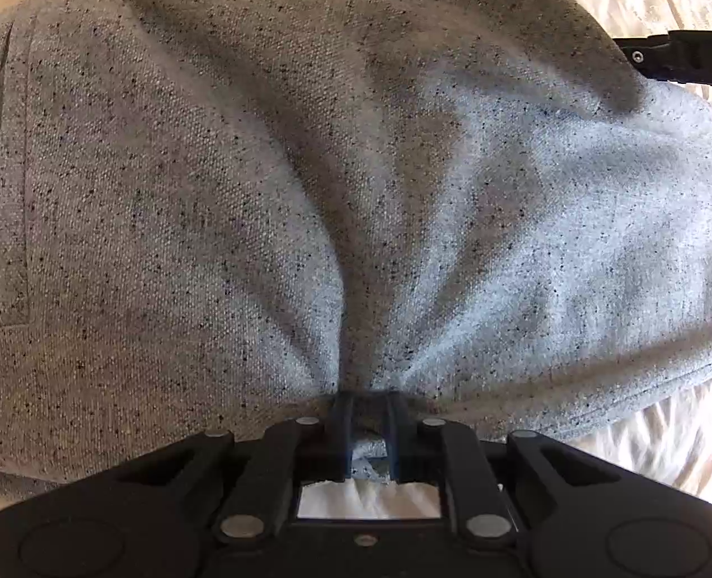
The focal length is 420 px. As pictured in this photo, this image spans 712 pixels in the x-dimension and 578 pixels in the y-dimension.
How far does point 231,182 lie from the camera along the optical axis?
0.431 feet

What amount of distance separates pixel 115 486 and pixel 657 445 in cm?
27.5

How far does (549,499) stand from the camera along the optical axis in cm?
6.3

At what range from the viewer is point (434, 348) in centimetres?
14.8

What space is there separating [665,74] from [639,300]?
0.396 feet

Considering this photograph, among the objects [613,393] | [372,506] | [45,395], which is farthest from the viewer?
[613,393]

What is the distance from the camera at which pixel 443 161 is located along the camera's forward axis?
146 millimetres

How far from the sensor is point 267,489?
0.226 feet

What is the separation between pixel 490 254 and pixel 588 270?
0.060 m

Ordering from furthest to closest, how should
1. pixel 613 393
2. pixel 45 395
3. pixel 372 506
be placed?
pixel 613 393
pixel 372 506
pixel 45 395

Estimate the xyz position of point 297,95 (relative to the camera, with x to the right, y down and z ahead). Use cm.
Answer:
(-2.1, -6.8, 13.4)

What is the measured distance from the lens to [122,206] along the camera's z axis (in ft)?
0.399

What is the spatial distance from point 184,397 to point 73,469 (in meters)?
0.054

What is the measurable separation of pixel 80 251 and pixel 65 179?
0.087 ft

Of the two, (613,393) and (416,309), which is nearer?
(416,309)

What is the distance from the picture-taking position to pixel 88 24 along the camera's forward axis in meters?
0.108

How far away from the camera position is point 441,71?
0.473 ft

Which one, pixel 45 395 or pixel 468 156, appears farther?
pixel 468 156

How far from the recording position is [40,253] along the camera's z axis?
0.114 meters

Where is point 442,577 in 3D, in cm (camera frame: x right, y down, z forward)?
(1.2, 4.1, 4.8)

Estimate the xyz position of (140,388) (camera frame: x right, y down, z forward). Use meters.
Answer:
(-0.072, 0.032, 0.122)

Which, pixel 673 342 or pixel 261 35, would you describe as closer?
pixel 261 35

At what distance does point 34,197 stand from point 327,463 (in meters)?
0.132
